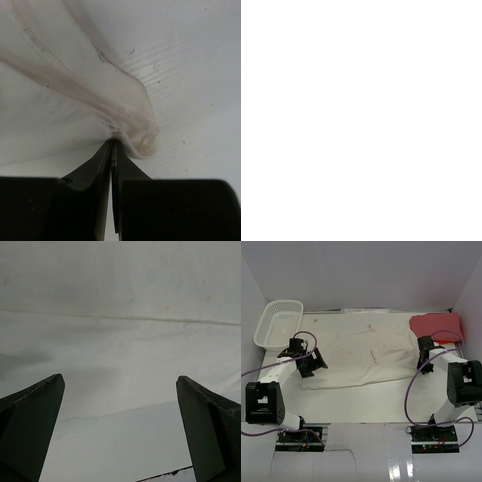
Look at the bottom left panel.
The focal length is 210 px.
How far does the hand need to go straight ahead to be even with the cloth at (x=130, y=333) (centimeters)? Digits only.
6
